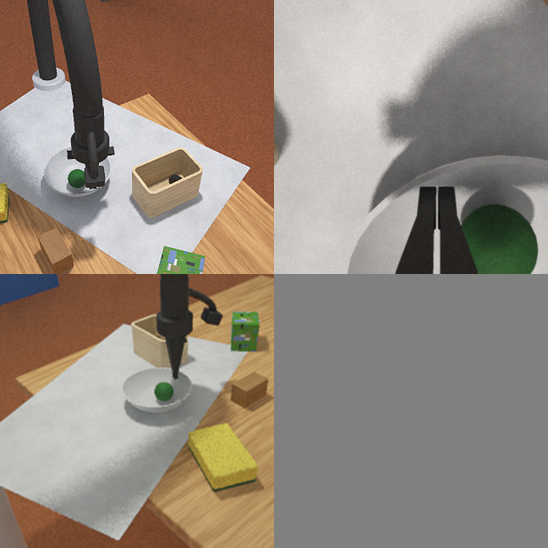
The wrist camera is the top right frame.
How far ahead, along the approach direction, is the bowl @ [544, 196] from the gripper fingers?
1: 1.4 cm
2: 2.5 cm
=> 2
sideways offset the bowl @ [544, 196] vs gripper
1: left 5.7 cm
2: right 5.7 cm
=> 2
In image space from the wrist cam, does the gripper go up or down toward the bowl @ [544, 196]?
1: down
2: up
=> 1
